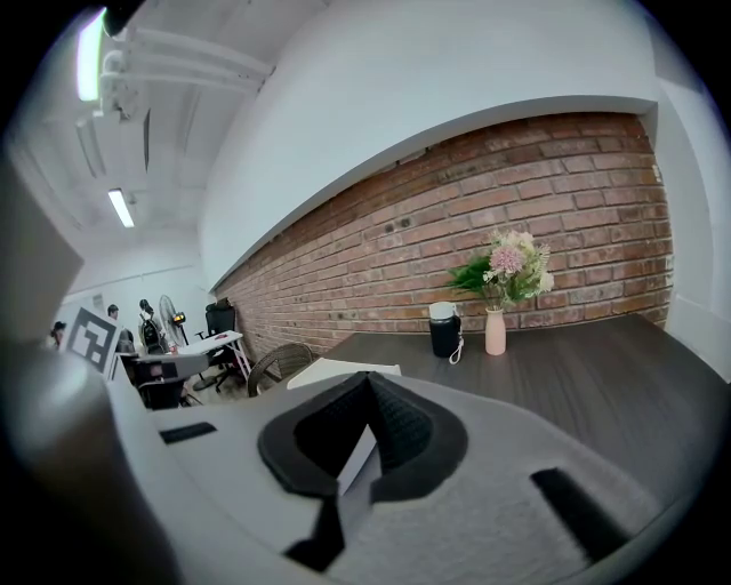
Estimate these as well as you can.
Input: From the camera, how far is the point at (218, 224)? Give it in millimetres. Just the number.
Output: 1631
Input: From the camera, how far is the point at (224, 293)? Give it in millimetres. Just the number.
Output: 2485
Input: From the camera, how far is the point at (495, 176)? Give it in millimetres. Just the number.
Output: 417
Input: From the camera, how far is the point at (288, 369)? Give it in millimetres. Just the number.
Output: 1052
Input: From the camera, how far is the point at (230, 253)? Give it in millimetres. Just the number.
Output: 1477
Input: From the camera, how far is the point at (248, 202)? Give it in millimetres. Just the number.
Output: 1050
